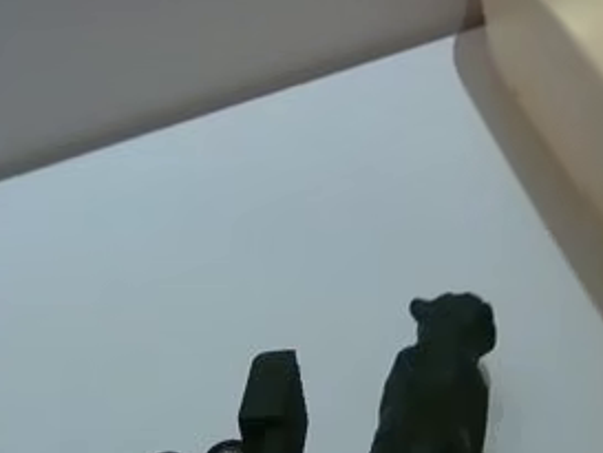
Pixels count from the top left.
Is it the case that pixel (268, 440) lies farther from the camera than pixel (266, 204)? Yes or no?
No
Let me check the distance from pixel (409, 135) to pixel (358, 87). Measure in cm.
3.1
Straight-line distance, pixel (522, 248) to pixel (237, 235) (cm)?
9.4
Tell me the distance from the viewpoint to pixel (522, 248). Measure in cm.
27.6
57 cm — is pixel (409, 135) closer than that to the camera? Yes or no?
Yes
How far does the camera sit from pixel (301, 235) (cm)?
29.3
